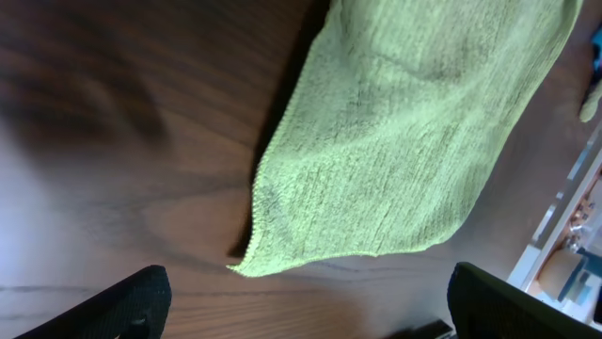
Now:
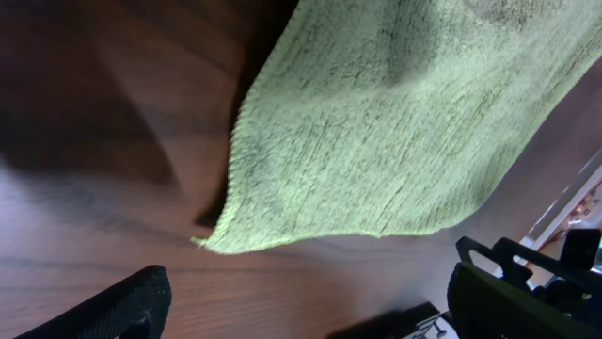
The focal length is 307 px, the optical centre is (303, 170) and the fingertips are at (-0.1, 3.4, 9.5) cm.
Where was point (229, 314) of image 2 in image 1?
[256, 333]
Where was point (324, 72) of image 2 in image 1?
[312, 138]
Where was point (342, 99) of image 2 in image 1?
[328, 151]
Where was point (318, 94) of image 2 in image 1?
[309, 152]
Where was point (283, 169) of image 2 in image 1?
[290, 207]
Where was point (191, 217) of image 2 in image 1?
[225, 249]
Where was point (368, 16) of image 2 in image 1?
[338, 96]
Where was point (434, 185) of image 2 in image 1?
[417, 206]
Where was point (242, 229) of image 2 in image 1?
[264, 255]
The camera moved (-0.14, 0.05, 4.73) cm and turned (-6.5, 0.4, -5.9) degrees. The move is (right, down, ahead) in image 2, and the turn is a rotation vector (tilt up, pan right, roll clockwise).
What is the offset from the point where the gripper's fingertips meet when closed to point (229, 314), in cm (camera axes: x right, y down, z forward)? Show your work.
In image 1: (256, 333)
Lens distortion: small
With the camera's turn undone = (256, 333) rotated by (6.5, -0.4, 5.9) degrees = (242, 286)
Parallax in y = 286 - 314 = -28 px
Pixels from centre = 286 - 170 = 116 px
Depth = (focal length * move down - pixels from centre * move ahead) / parallax = (307 * 0.05 - 116 * 4.73) / (-28) = (15.35 - 548.68) / (-28) = -533.33 / (-28) = 19.0 cm
Right of the camera = (x - centre x) * depth / focal length = (229 - 303) * 19.0 / 307 = -4.6 cm
Down from the camera = (y - centre y) * depth / focal length = (314 - 170) * 19.0 / 307 = 8.9 cm
Offset = (right, down, depth) - fingertips = (-4.6, 8.9, 19.0) - (-0.1, 3.4, 9.5) = (-4.5, 5.5, 9.5) cm
Between the fingers? no
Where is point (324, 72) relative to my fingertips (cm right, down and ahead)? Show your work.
In image 1: (312, 138)
Lens distortion: small
With the camera's turn undone = (312, 138) rotated by (6.5, -0.4, 5.9) degrees = (315, 103)
Parallax in y = 103 - 72 = 31 px
Pixels from centre = 103 - 170 = -67 px
Depth = (focal length * move down - pixels from centre * move ahead) / parallax = (307 * 0.05 - (-67) * 4.73) / 31 = (15.35 - (-316.91)) / 31 = 332.26 / 31 = 10.7 cm
Right of the camera = (x - centre x) * depth / focal length = (324 - 303) * 10.7 / 307 = 0.7 cm
Down from the camera = (y - centre y) * depth / focal length = (72 - 170) * 10.7 / 307 = -3.4 cm
Offset = (right, down, depth) - fingertips = (0.7, -3.4, 10.7) - (-0.1, 3.4, 9.5) = (0.8, -6.8, 1.2) cm
Between the fingers? no
